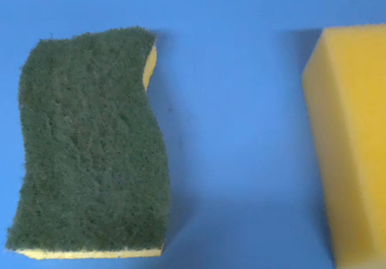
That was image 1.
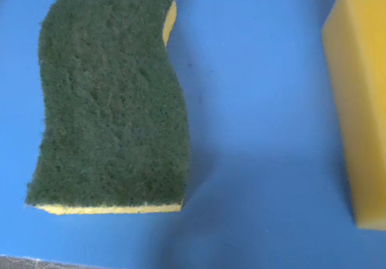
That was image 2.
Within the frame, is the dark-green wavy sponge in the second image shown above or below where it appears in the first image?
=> above
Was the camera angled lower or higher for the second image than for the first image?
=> lower
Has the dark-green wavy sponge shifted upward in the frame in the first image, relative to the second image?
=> no
